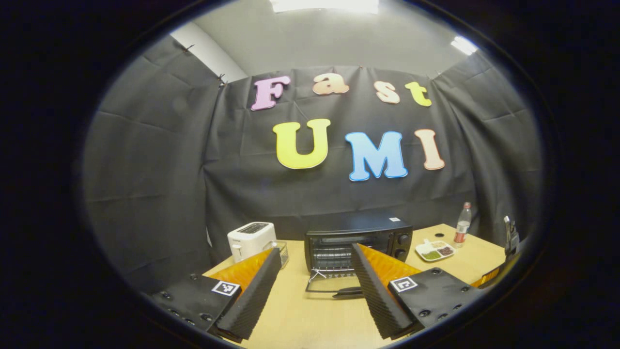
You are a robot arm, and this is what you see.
Camera distance of pixel (378, 139), in centimetres? 86.6 cm
Depth reading at pixel (404, 144), in centimetres? 83.4 cm
How far away from the viewer does pixel (255, 80) sit, in centimetres? 105.8 cm
How far does pixel (298, 77) lie from the point of view of this shot, in centimetres? 101.8 cm
What's the camera's distance to pixel (252, 97), in centimetres? 101.4 cm
Where along the depth axis is pixel (223, 111), counting from the camera, in centimetres? 96.9 cm
Checking: how far is pixel (215, 235) from my camera right now, in centimetres? 88.1 cm
need distance pixel (215, 235) to pixel (404, 144)
Use centimetres. 145.7 cm
